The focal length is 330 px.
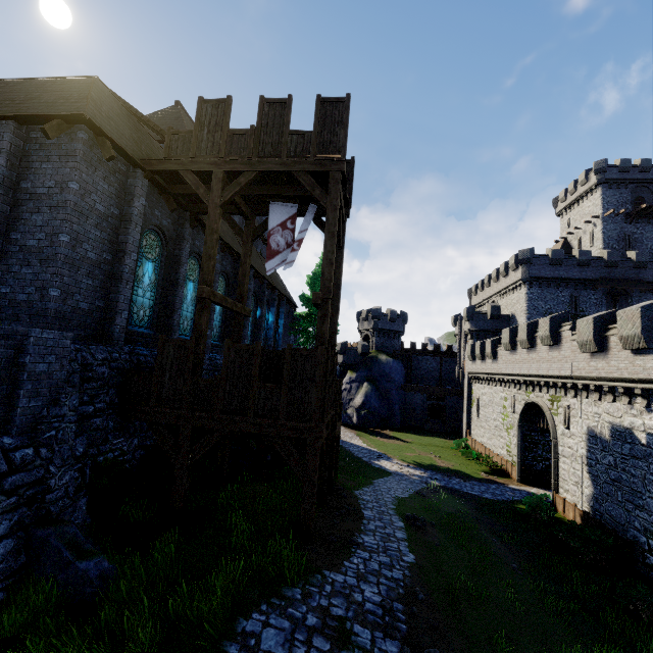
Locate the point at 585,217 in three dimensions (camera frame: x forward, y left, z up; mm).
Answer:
(48375, -38322, 16100)

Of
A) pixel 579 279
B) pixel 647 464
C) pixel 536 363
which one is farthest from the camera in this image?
pixel 579 279

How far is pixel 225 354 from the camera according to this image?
383 inches

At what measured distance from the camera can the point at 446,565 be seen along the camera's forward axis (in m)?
10.3

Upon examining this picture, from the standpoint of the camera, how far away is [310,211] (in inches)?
493

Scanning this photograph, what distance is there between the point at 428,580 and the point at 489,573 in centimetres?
529

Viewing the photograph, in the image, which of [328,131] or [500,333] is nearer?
[328,131]

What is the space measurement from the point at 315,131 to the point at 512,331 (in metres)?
23.8

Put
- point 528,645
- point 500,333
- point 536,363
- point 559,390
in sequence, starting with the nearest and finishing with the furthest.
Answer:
point 528,645 < point 559,390 < point 536,363 < point 500,333

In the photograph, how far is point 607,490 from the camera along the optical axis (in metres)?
16.6

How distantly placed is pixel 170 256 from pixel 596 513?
80.7 feet

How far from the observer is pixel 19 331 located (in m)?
7.09

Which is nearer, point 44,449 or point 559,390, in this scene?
point 44,449

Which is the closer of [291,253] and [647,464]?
[291,253]

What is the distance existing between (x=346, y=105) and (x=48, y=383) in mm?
11156

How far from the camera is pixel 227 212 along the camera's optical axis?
1362 cm

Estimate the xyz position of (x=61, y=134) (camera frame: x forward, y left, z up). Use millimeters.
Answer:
(9195, 7457, 5417)

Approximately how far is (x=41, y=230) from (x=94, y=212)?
140 centimetres

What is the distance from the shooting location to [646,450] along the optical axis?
1450 cm

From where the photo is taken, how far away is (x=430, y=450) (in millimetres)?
33844

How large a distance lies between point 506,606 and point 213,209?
15503mm

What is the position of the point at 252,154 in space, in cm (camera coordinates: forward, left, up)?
(1046, 237, 551)

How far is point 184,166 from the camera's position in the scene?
10.7 metres
